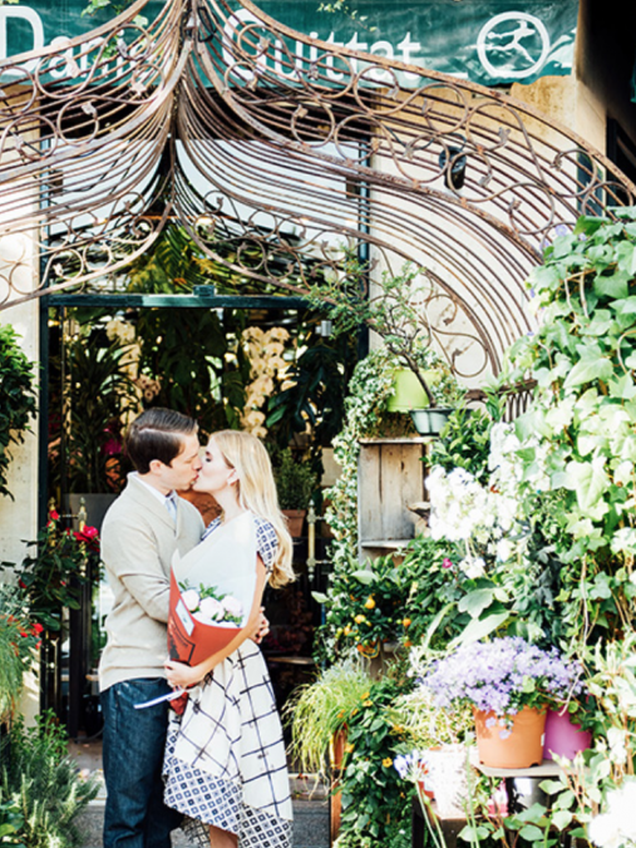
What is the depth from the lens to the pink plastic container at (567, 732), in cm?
348.8
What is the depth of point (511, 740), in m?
3.46
